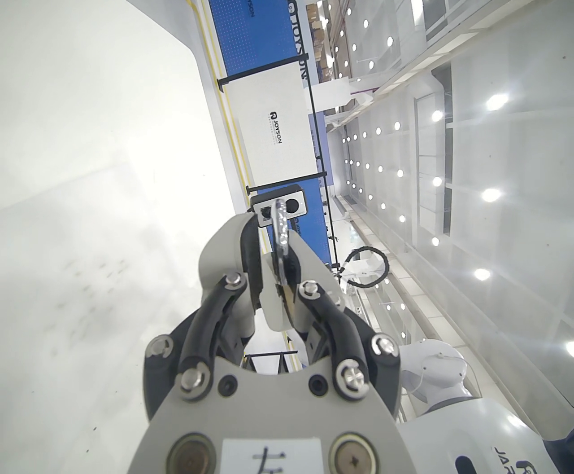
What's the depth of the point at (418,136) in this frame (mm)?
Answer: Approx. 5107 mm
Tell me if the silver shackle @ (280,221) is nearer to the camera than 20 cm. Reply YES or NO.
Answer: YES
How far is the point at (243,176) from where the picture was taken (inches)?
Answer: Approx. 116.9 in
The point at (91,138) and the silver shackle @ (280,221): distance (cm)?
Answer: Approx. 27.7 cm
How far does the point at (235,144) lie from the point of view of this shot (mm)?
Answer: Approx. 2758 mm
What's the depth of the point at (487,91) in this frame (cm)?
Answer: Approx. 329.6 cm
